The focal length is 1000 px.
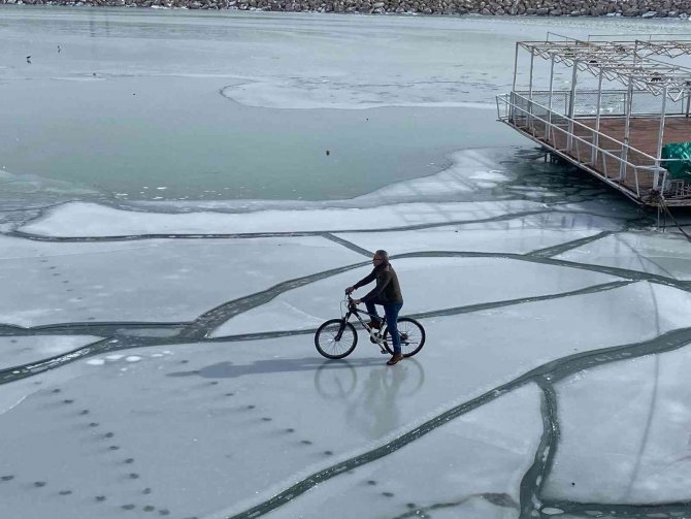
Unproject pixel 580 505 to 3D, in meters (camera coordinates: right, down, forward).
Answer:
(1.79, 1.88, 7.67)

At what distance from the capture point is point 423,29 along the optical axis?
169ft

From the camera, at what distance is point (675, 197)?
16031 millimetres

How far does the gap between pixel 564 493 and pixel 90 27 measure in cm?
4641

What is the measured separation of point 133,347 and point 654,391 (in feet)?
17.4

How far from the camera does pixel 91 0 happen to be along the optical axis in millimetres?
65125

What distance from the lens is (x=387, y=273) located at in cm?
970

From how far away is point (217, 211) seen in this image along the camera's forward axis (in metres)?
16.6

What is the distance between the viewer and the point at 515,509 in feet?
24.9

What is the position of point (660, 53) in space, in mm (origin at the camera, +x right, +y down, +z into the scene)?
(6515, -4265, 20766)

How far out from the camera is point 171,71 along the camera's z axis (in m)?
33.6

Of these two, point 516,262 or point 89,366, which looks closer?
point 89,366

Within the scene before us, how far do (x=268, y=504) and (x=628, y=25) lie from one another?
53243mm

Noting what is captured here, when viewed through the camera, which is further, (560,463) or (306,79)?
(306,79)

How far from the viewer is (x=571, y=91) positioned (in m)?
20.0

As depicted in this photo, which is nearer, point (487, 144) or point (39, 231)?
point (39, 231)

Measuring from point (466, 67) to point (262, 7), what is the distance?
32.0 metres

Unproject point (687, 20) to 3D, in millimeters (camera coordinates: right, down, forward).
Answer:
(20662, -14460, 60688)

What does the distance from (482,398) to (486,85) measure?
2324 centimetres

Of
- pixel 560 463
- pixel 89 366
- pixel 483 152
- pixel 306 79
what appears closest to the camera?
pixel 560 463

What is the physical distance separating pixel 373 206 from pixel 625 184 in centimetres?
424

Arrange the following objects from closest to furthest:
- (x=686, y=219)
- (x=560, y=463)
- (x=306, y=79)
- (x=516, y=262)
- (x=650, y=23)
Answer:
(x=560, y=463) → (x=516, y=262) → (x=686, y=219) → (x=306, y=79) → (x=650, y=23)

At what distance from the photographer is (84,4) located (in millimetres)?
64812
